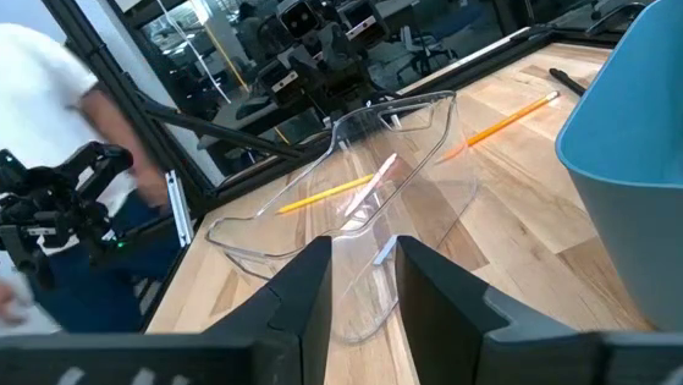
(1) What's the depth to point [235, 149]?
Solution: About 82.8 cm
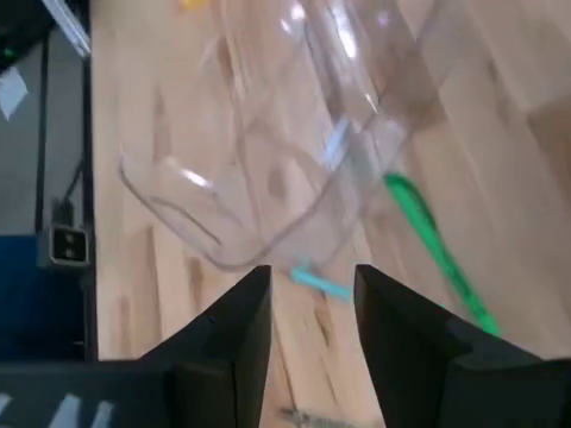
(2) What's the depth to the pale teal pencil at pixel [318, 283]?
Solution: About 31.1 cm
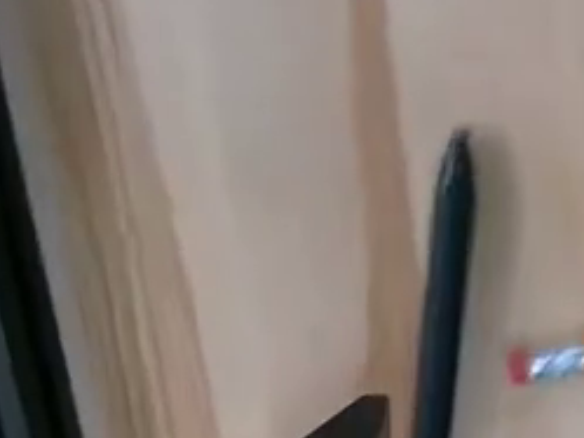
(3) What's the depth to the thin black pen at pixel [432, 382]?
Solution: About 17.9 cm
